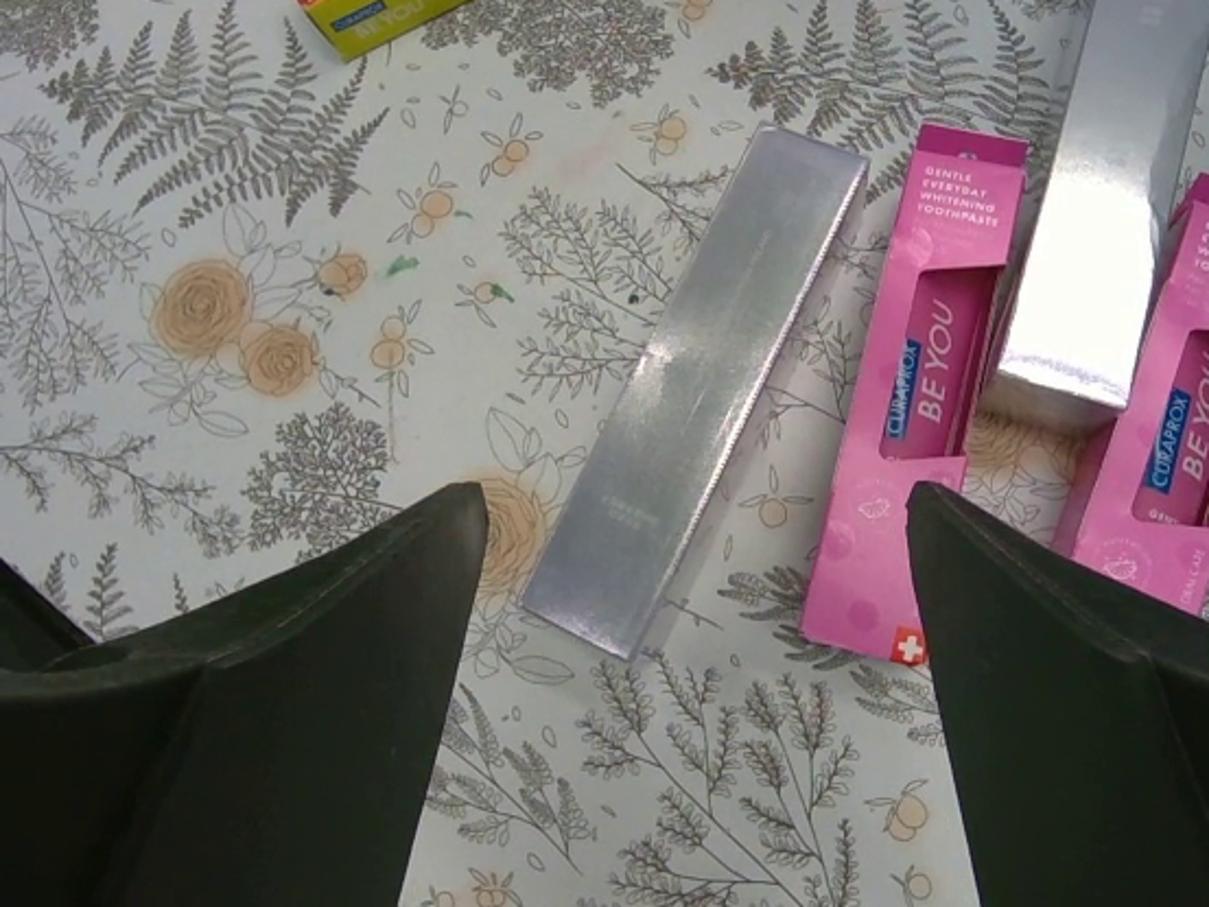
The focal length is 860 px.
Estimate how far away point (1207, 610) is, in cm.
26.2
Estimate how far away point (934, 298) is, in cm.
27.2
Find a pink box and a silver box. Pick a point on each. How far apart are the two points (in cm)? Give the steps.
Pink box: pixel (949, 250), depth ≈ 26.7 cm
Silver box: pixel (628, 523), depth ≈ 24.4 cm
Gap across the image ≈ 12.7 cm
Depth gap = 26.7 − 24.4 = 2.3 cm
Total distance = √(gap across the image² + depth gap²) = √(12.7² + 2.3²) = 12.9 cm
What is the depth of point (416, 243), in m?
0.324
